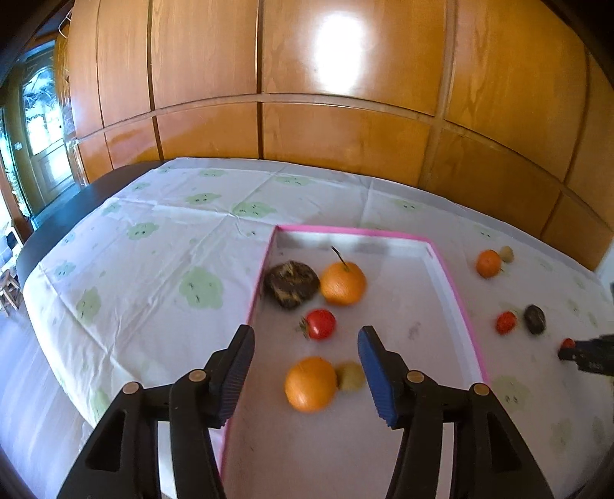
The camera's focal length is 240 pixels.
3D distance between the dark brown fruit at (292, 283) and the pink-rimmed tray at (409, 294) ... 121 millimetres
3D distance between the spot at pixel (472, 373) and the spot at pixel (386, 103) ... 458 millimetres
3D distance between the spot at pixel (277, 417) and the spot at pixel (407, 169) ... 487 millimetres
